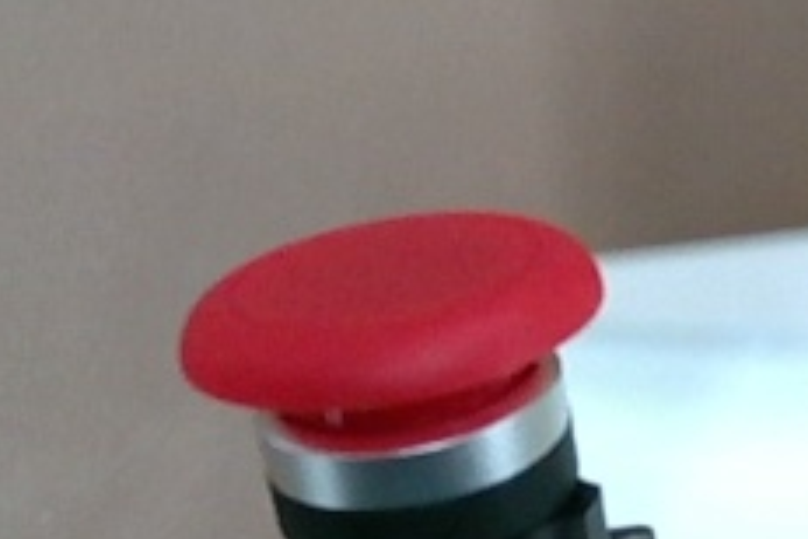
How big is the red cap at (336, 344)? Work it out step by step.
Physical size ≈ 3.8 cm
Edges: (185, 375), (600, 292)
Size in pixels = √((600 - 185)² + (375 - 292)²) = 423 px
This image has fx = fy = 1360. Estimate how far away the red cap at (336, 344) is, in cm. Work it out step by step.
Distance = focal length × physical size / size in pixels = 1360 × 3.8 / 423 = 12.2 cm
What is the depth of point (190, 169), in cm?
36.5
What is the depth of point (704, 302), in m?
0.205
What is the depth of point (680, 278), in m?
0.218
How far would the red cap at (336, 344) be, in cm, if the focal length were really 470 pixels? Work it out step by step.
Distance = focal length × physical size / size in pixels = 470 × 3.8 / 423 = 4.2 cm
